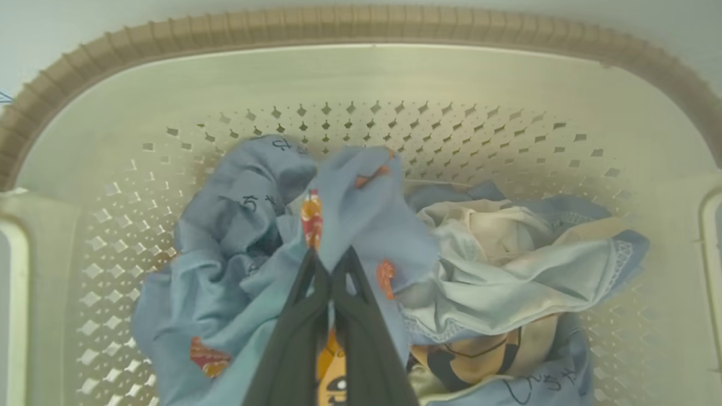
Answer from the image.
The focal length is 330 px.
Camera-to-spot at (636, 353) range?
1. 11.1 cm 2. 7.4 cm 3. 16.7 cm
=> 3
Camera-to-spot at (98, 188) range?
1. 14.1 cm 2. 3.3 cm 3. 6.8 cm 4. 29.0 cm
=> 1
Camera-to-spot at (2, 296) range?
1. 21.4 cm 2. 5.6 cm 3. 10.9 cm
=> 3
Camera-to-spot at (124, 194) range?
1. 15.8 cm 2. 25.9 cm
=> 1
